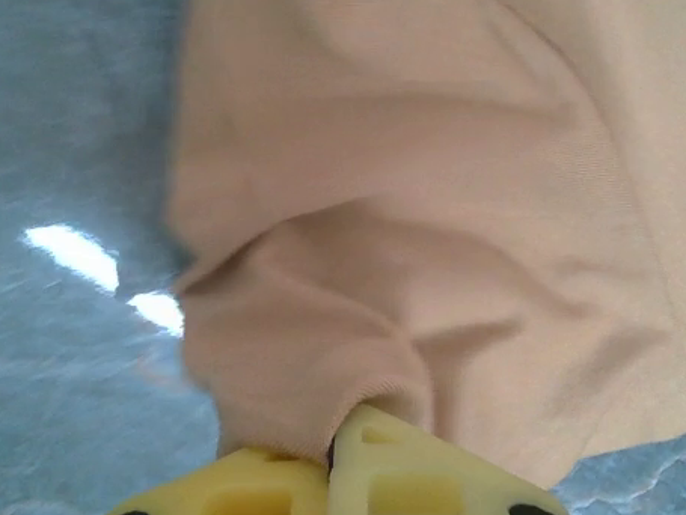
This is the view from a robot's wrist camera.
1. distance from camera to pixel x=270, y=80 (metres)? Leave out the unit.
0.117
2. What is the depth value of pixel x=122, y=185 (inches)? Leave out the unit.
4.7
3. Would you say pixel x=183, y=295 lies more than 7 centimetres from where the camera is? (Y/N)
Y
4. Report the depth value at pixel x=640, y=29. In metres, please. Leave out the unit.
0.129
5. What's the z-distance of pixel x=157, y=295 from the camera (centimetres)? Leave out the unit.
13.0
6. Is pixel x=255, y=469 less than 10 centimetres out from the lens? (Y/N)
Y
